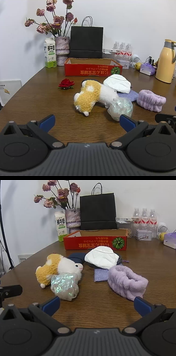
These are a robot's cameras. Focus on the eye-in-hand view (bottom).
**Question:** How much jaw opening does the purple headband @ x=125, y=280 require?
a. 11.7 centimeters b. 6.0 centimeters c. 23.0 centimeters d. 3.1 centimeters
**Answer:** b

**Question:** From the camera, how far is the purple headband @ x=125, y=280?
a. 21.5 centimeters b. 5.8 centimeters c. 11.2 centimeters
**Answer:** a

